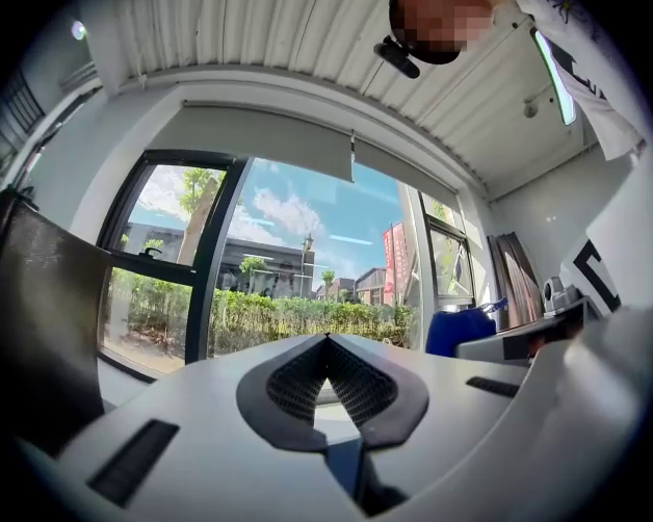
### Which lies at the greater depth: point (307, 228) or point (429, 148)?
I'd go with point (429, 148).

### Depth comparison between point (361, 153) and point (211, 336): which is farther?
Point (361, 153), I'd say.

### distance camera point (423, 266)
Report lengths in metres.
Estimated at 1.34m.

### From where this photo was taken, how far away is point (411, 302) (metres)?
Roughly 1.35m.

